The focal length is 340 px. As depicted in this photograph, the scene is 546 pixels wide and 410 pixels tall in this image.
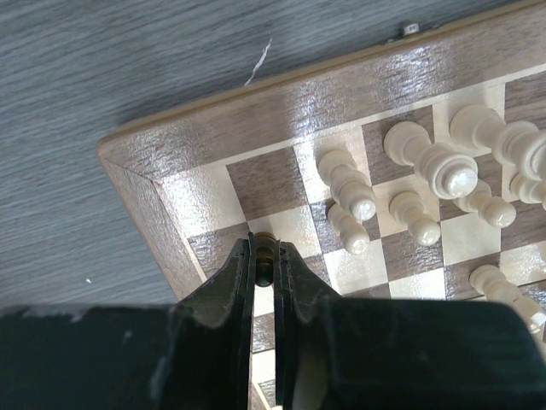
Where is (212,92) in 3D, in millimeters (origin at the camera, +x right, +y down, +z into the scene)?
(-29, -53, 156)

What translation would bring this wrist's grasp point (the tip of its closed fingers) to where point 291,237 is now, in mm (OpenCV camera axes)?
(12, -3, 16)

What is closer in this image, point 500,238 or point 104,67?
point 104,67

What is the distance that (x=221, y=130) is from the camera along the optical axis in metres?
0.139

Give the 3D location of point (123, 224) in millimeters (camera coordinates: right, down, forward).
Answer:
(-83, 10, 185)

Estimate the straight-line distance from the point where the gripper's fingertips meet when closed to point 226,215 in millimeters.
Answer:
25

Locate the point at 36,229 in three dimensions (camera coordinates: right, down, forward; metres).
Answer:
(-0.131, 0.012, 0.183)

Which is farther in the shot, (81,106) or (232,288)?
(81,106)

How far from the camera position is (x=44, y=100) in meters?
0.153

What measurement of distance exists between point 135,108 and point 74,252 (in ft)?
0.311

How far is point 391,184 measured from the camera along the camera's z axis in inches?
6.11

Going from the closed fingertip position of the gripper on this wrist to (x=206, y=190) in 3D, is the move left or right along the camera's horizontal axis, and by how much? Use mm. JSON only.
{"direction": "left", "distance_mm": 27}

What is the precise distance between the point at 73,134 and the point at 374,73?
141mm

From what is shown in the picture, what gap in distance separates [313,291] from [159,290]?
14.9 cm

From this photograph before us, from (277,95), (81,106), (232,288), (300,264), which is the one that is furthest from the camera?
(81,106)

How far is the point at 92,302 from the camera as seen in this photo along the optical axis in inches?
8.24

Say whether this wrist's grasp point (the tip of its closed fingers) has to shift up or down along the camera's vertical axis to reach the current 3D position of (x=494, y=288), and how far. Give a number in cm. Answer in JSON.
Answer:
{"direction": "down", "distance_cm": 2.3}

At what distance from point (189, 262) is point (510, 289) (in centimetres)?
15.9

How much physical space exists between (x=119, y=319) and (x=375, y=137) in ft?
0.436

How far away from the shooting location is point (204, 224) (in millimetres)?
159

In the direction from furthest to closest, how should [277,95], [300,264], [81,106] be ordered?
[81,106] → [277,95] → [300,264]

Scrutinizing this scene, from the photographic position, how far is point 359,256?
173 millimetres

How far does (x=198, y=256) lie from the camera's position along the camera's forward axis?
16.7cm

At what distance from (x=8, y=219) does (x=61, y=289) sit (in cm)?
5.2

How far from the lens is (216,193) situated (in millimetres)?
152

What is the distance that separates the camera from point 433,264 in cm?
17.8
